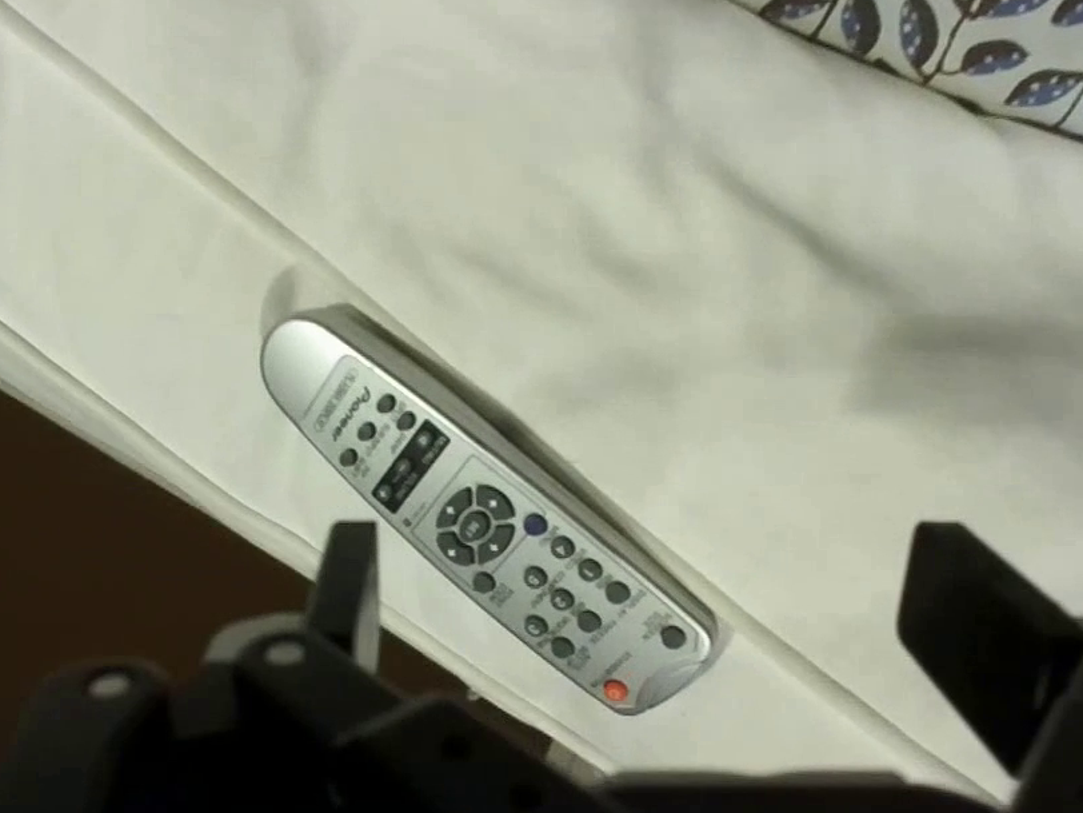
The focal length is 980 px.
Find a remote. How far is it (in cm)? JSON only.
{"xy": [482, 510], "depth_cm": 29.6}
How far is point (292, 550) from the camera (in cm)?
37.7
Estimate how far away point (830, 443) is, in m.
0.288
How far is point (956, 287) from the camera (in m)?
0.301
